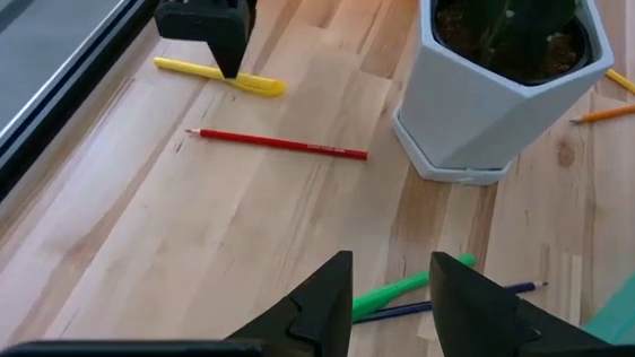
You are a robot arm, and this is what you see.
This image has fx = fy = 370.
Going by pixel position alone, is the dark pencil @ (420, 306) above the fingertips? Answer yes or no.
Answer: no
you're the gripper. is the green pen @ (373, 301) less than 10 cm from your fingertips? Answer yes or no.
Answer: no
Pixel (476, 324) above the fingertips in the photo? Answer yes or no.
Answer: no
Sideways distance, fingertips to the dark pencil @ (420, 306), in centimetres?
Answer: right by 3.5 cm
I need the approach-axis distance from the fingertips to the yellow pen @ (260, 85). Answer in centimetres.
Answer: 29.2 cm
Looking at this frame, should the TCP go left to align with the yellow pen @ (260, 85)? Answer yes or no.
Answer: yes
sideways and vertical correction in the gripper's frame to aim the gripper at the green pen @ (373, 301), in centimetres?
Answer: left by 0.3 cm, down by 11.4 cm
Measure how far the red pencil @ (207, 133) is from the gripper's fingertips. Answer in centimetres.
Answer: 29.5 cm
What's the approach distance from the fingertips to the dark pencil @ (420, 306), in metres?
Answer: 0.155 m
